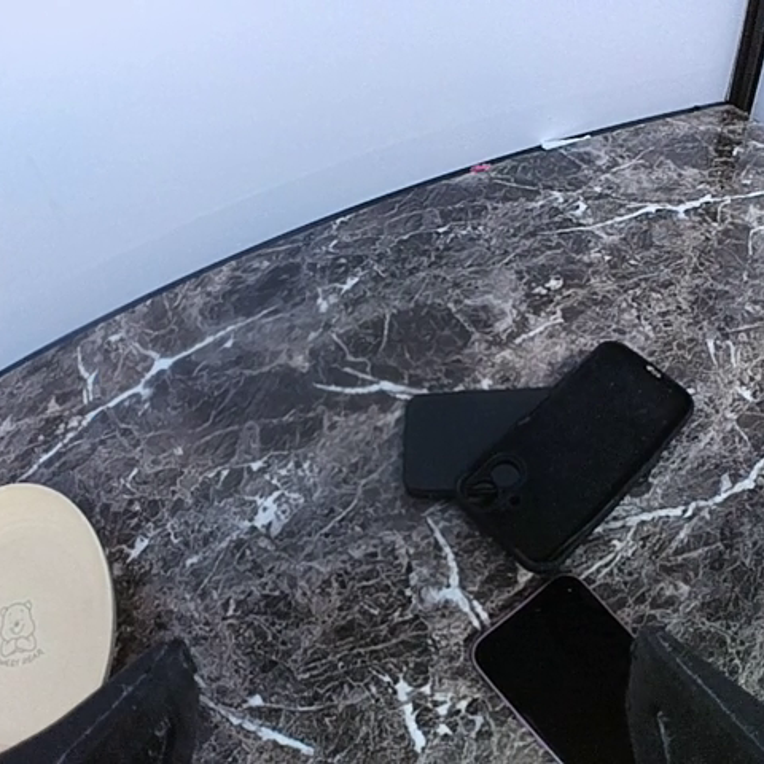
left/right distance from the fingertips to the cream plate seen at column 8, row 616
Tell me briefly.
Answer: Maybe 26.4 cm left.
How much further along its pointing direction must the tool tip go to reach the level of the cream plate? Tell me briefly.
Answer: Approx. 12.5 cm.
Which direction, left or right, aligns the end effector with the phone seen at column 553, row 656? Tell me briefly.
Answer: Right.
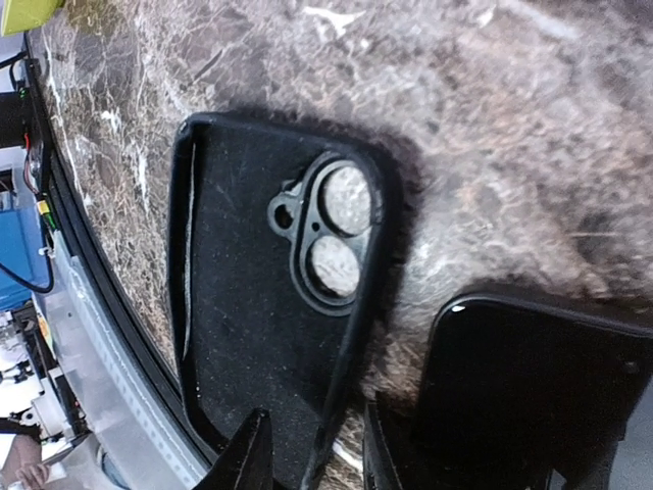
left/right distance from the fingertips to the black phone seen at column 536, row 397
Tell me briefly.
Answer: Maybe 4.6 cm right.
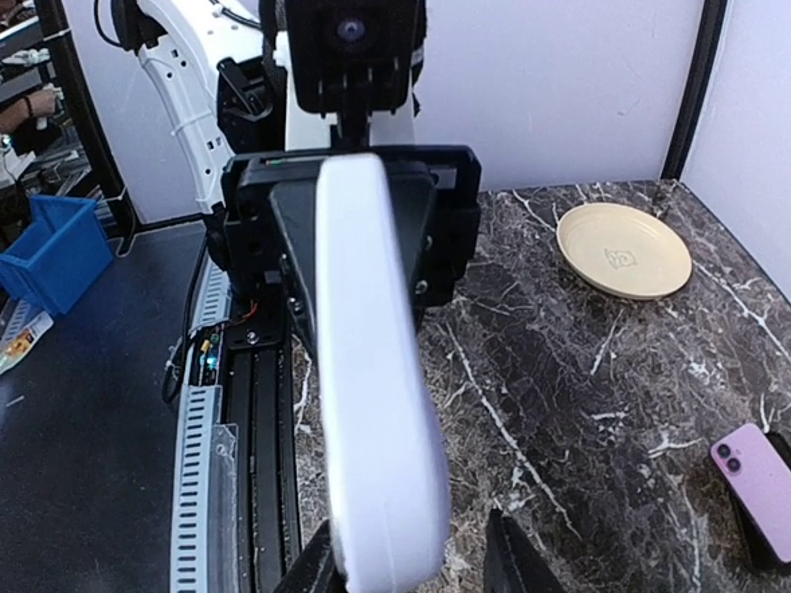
left/right distance from the fingertips to the pink slab phone
Tell me briefly.
Answer: Maybe 32.2 cm right.
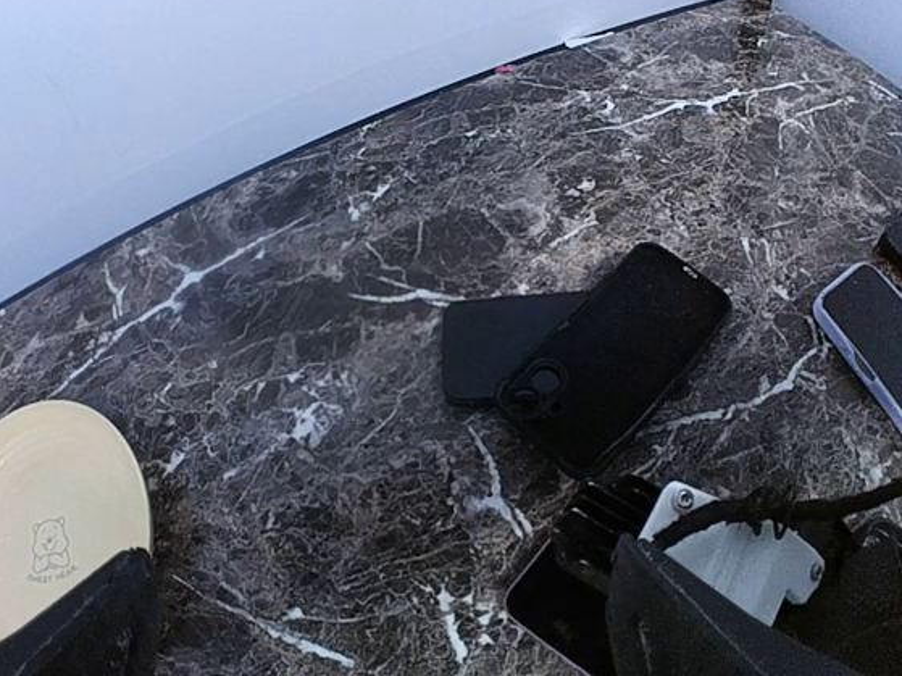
left/right distance from the fingertips to the black phone case seen at column 552, row 360
Tell me briefly.
Answer: Maybe 9.6 cm right.
